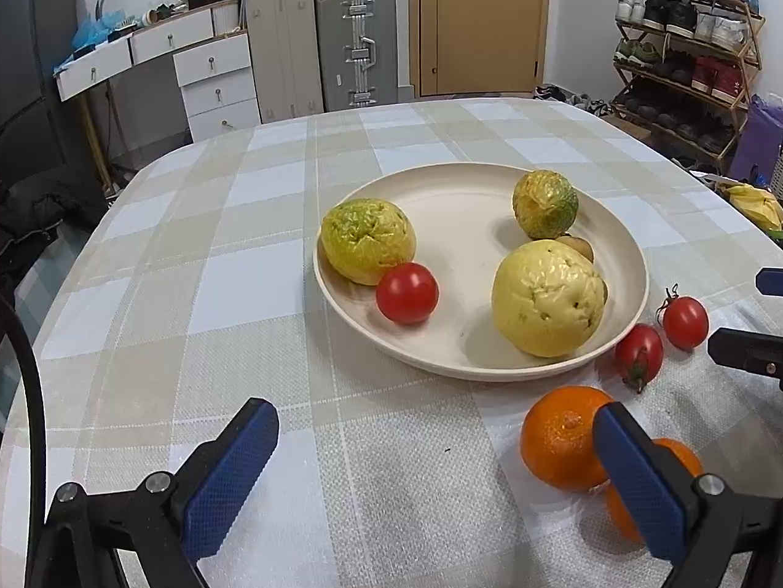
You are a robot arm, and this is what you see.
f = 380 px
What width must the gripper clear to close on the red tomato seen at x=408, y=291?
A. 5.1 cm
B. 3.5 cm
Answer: B.
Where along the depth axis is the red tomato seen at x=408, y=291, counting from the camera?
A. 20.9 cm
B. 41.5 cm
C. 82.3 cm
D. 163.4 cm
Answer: A.
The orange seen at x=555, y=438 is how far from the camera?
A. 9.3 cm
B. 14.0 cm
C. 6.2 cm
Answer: B.
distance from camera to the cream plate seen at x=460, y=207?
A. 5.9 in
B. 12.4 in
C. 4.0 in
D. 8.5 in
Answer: B.
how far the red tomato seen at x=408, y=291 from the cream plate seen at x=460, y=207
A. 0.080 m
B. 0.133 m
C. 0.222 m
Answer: B.
